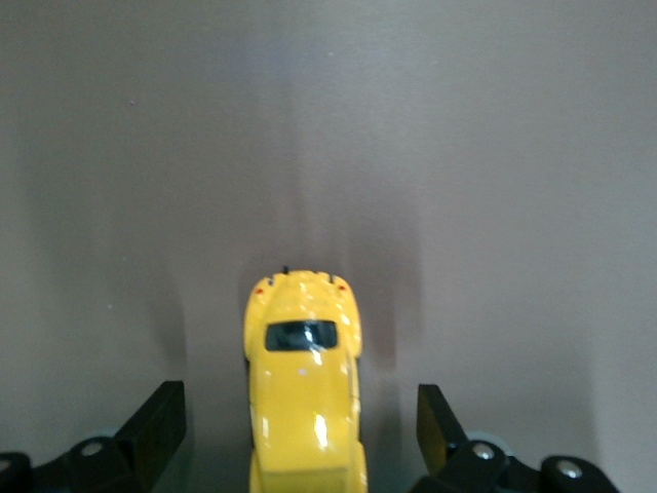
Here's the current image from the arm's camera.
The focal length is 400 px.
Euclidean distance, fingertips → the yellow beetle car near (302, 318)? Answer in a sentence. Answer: The yellow beetle car near (302, 318) sits 42 millimeters from the gripper's fingertips.
